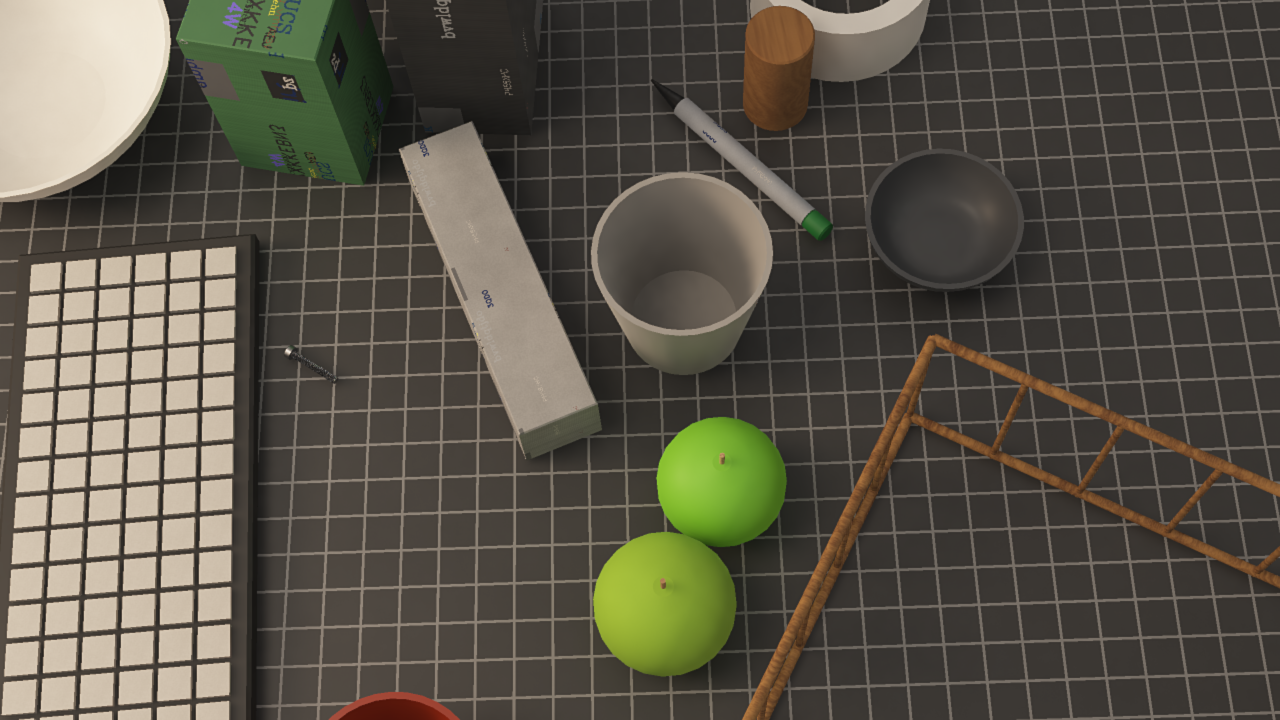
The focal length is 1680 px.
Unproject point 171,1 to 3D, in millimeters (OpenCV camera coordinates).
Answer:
(-277, -212, 993)

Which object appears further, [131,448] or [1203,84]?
[1203,84]

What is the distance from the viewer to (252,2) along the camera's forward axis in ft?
2.741

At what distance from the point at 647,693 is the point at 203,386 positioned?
11.08 inches

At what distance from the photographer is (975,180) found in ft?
2.980

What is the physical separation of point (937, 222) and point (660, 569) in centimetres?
26.5

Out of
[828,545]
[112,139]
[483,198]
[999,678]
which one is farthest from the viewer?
[112,139]

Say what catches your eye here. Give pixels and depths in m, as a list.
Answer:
- bolt [308, 363]: 0.893 m
- bowl [944, 219]: 0.914 m

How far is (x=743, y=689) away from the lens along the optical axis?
823 millimetres

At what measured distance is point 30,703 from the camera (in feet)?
2.678

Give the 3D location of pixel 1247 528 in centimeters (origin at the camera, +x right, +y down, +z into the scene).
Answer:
(30.6, 8.5, 84.5)

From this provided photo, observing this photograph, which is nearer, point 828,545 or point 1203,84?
point 828,545

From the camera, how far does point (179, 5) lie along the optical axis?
991 mm

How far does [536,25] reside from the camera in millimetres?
954

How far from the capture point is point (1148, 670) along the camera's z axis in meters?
0.820

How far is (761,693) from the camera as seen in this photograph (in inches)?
28.18

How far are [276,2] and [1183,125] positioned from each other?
497mm

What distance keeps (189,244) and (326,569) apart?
199 mm
